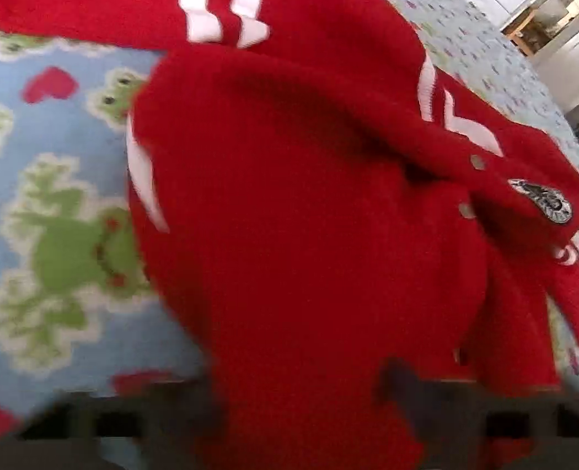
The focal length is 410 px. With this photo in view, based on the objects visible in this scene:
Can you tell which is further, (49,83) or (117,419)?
(49,83)

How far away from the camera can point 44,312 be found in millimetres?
126

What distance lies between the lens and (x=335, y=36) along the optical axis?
273 mm

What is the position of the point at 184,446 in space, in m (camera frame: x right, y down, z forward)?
(-0.020, 0.040, 0.069)

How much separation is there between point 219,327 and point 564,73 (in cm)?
314.2

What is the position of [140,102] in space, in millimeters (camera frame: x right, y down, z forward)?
(-68, -61, 172)

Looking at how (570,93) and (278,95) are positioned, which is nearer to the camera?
(278,95)

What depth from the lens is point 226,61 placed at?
19.2cm

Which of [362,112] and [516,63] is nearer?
[362,112]

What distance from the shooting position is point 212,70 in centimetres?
18.9

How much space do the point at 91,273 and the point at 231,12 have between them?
0.20 metres

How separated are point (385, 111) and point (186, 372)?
17.7cm

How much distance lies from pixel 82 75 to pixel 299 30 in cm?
15.2

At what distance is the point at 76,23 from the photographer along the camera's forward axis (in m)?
0.21

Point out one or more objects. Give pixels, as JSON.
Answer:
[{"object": "round badge", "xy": [556, 208]}, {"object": "red cardigan", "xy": [305, 198]}]

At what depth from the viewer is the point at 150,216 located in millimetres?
157

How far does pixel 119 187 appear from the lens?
0.562 feet

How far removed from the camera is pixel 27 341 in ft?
0.39
